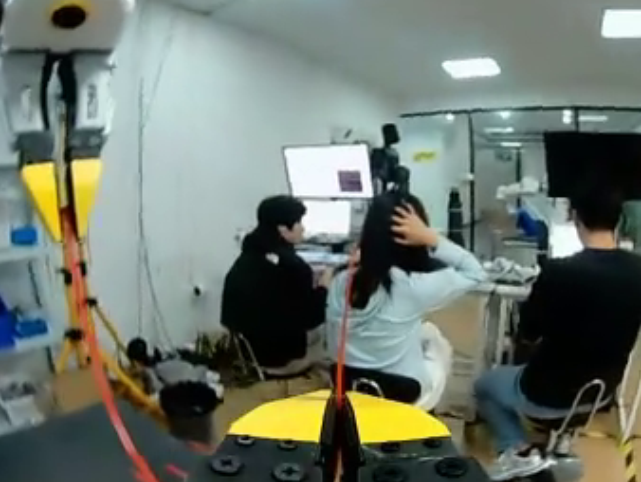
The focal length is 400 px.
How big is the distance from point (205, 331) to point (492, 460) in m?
2.245

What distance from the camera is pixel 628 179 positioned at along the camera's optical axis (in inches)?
59.82

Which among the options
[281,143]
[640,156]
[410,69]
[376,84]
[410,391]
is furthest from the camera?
[376,84]

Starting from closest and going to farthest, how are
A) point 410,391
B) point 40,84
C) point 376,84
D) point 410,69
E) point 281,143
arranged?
1. point 40,84
2. point 410,391
3. point 281,143
4. point 410,69
5. point 376,84

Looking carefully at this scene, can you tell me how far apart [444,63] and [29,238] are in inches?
168.58

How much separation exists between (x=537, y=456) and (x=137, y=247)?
8.248 ft

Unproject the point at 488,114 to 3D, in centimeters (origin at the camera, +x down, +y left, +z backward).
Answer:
(-183.9, -245.6, -529.6)

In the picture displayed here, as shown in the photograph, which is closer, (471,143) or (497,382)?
(497,382)

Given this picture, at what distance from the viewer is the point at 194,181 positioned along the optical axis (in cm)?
287.1

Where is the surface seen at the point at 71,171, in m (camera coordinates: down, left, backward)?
(-0.039, 0.148, -0.201)

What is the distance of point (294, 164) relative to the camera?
2.627 meters

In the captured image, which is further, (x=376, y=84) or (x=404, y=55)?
(x=376, y=84)

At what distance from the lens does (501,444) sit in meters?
1.369

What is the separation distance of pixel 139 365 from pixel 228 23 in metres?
2.764

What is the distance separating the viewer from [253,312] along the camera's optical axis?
165.9 cm

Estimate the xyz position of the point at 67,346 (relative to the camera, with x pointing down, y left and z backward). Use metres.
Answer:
(0.499, 1.176, -1.543)

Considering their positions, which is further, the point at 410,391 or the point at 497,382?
the point at 497,382

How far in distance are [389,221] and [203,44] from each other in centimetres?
253.1

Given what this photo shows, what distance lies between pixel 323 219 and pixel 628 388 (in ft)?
7.505

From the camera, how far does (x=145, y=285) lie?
2.499 metres

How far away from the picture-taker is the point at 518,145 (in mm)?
5192

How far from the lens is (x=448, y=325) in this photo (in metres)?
3.302

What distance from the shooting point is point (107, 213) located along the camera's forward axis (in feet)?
7.331
